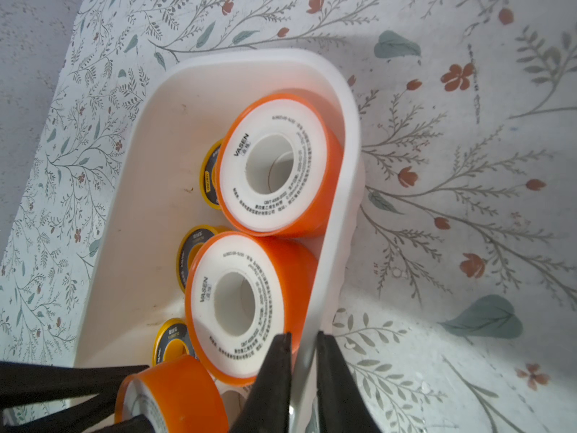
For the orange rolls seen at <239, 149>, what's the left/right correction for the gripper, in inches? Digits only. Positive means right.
-1.5

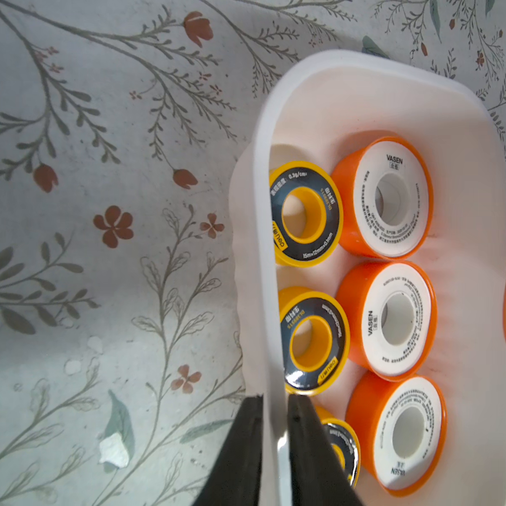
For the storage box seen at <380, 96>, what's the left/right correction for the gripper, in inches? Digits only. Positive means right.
1.9

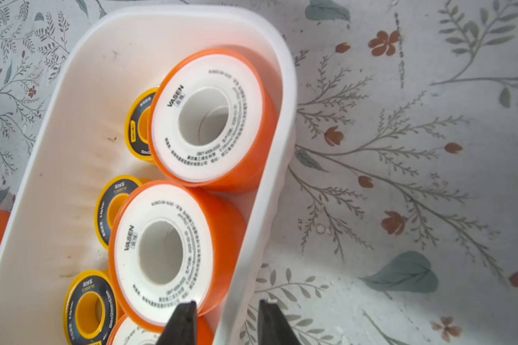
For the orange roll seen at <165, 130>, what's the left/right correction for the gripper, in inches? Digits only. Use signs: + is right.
-1.4

